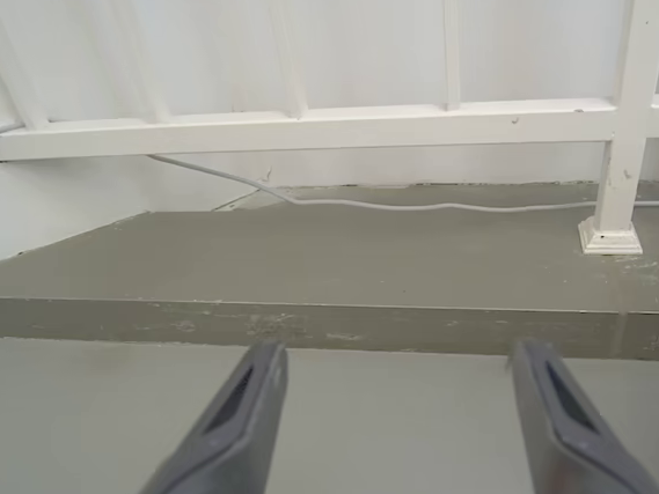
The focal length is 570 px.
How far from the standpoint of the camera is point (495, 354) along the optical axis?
663 millimetres

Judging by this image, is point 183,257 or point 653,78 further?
point 183,257

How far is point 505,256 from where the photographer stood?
0.72 metres

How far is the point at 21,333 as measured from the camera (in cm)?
85.1

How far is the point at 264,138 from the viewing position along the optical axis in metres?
0.74

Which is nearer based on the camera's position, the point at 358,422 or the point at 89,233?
the point at 358,422

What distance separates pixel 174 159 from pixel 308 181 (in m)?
0.22

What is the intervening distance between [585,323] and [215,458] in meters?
0.62

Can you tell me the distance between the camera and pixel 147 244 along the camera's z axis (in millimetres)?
893

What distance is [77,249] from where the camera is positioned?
91.3cm

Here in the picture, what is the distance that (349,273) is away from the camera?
0.74 meters

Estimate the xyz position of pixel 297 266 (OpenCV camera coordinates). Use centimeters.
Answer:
(-4.3, 2.8, 77.2)

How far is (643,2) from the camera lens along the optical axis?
56.1 centimetres

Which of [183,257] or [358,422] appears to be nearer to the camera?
[358,422]

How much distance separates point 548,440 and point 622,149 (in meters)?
0.65

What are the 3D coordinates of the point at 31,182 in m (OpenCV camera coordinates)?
(-0.441, -0.094, 0.894)

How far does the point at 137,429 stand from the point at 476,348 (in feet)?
1.34

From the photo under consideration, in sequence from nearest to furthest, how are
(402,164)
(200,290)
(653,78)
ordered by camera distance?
(653,78)
(200,290)
(402,164)

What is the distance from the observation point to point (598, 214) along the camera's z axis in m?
0.69

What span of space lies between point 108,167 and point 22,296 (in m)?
0.24

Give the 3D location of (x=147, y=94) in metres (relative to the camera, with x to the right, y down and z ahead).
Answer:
(-0.227, -0.190, 0.760)

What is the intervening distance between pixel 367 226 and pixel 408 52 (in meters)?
0.27

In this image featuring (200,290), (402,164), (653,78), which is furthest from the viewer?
(402,164)
